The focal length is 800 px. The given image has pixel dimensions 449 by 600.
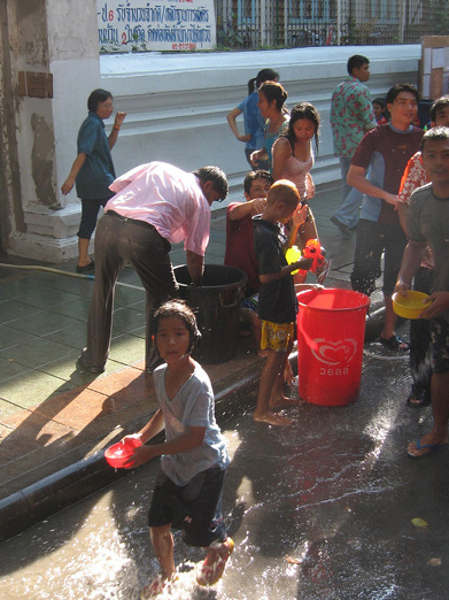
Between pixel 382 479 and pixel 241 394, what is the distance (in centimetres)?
137

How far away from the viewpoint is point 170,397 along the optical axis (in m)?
3.34

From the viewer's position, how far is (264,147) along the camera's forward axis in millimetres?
7761

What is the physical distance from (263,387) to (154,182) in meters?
1.50

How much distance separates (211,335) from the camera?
5.70 meters

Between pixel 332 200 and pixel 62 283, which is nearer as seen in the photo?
pixel 62 283

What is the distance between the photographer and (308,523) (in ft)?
13.2

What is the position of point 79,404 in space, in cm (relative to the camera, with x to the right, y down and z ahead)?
(-94, 67, 513)

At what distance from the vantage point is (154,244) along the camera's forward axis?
5.05m

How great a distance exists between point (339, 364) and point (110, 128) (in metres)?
4.82

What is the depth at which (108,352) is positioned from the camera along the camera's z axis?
5.82m

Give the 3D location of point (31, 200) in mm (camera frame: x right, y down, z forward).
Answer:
(-2034, -1047, 8380)

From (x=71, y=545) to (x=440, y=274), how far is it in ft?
8.07

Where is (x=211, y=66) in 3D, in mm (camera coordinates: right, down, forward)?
(-164, -3013, 10339)

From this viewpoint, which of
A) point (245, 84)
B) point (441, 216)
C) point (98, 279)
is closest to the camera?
point (441, 216)

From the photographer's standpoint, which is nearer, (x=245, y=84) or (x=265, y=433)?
(x=265, y=433)

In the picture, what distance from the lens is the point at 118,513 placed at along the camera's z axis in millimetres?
4152

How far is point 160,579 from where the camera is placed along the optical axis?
3548mm

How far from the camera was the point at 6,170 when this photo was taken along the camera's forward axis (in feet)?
27.7

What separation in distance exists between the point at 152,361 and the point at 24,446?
1.12 meters

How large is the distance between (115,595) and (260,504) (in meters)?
1.02

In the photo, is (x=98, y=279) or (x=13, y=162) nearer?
(x=98, y=279)

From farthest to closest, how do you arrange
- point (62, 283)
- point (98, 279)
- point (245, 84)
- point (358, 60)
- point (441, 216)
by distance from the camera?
point (245, 84), point (358, 60), point (62, 283), point (98, 279), point (441, 216)
